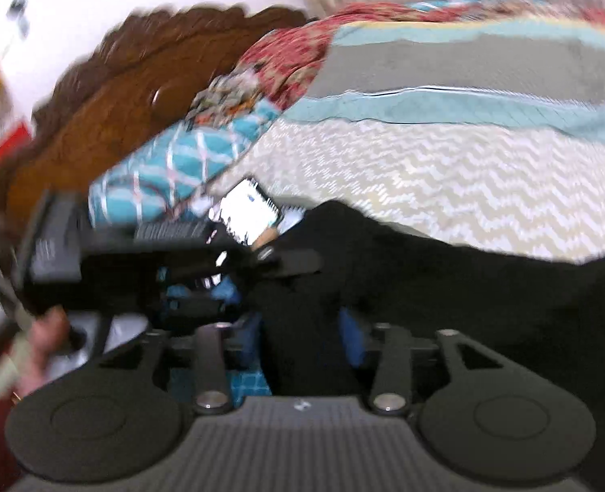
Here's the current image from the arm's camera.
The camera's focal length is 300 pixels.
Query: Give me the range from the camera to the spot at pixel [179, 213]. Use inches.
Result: About 22.5 inches.
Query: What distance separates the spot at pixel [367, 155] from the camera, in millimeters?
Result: About 445 millimeters.
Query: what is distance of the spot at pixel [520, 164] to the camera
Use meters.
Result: About 0.290 meters.
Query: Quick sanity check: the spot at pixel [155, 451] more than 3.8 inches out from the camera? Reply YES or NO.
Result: NO.
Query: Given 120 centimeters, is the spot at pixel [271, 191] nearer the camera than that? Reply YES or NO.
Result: YES.
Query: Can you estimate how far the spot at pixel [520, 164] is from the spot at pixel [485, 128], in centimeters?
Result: About 11.8 centimeters.
